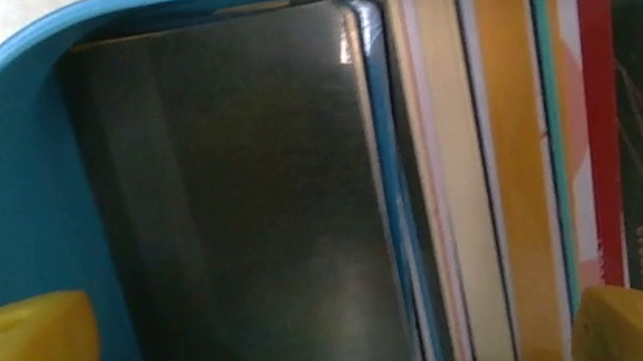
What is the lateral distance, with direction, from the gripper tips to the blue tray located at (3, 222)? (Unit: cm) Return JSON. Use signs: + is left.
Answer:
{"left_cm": 5.4}
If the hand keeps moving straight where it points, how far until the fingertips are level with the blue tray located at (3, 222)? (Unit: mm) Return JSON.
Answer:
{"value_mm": 12}
